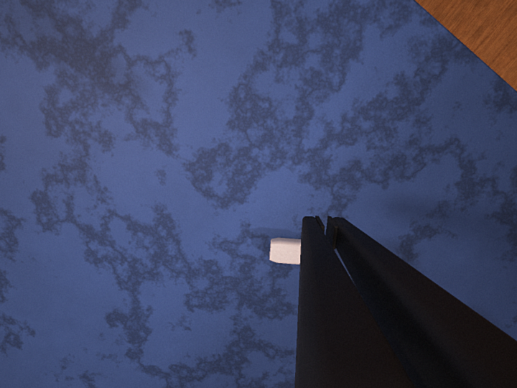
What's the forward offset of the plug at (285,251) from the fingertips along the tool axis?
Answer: Something like 2.8 inches.
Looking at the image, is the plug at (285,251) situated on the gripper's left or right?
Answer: Left, I think.
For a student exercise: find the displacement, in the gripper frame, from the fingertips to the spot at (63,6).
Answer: That's 6.8 inches to the left, 5.1 inches up and 3.6 inches forward.
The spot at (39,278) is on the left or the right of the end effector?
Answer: The spot at (39,278)? left.
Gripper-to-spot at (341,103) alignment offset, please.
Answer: The move is 1.2 inches to the right and 2.5 inches up.
